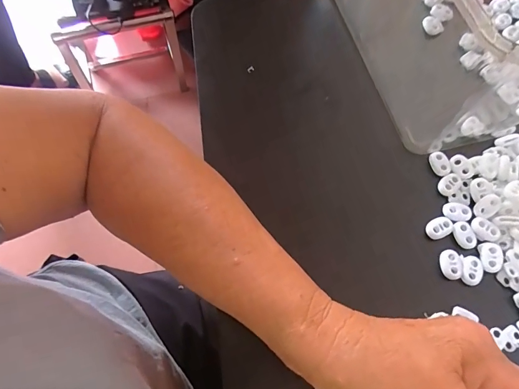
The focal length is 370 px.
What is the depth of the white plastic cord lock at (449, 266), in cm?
28.3
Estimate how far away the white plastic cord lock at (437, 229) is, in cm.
29.6
